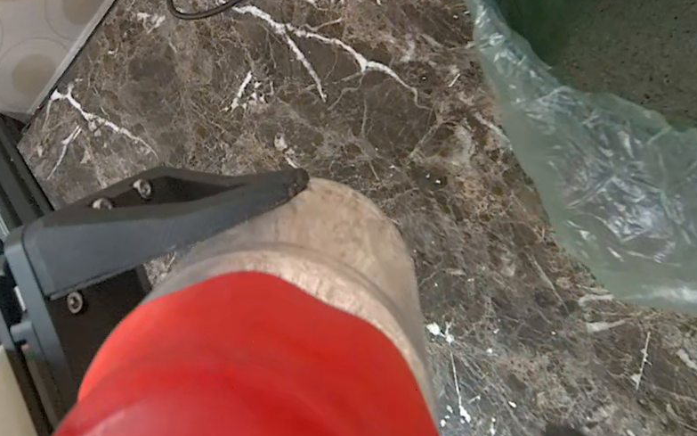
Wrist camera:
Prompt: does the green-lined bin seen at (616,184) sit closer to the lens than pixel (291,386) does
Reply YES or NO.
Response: NO

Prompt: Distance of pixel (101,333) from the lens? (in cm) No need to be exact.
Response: 18

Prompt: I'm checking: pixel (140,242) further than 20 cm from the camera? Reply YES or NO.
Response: NO

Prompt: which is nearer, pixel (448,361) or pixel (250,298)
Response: pixel (250,298)

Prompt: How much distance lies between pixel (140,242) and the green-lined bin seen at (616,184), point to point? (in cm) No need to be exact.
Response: 16

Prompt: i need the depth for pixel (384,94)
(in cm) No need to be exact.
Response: 52

